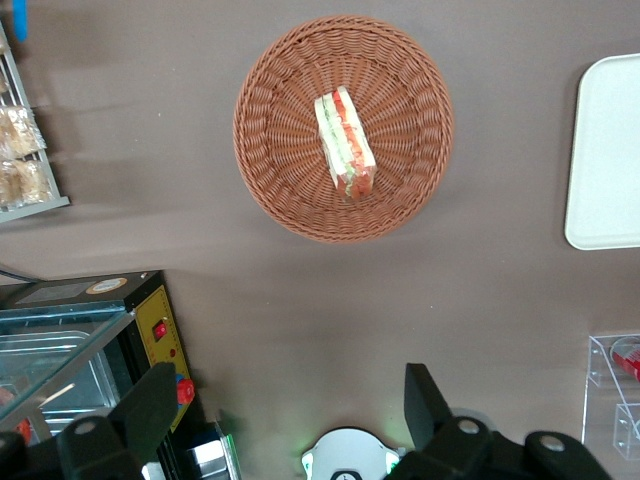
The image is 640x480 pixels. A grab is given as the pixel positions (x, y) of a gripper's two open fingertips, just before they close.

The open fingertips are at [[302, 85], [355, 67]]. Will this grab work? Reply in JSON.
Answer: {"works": false, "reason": "misses"}

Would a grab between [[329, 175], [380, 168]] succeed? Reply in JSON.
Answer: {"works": true}

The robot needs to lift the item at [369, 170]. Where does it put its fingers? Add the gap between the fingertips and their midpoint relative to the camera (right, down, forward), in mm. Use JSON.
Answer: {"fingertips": [[319, 154], [375, 137]], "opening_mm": 75, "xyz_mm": [31, -128, 502]}

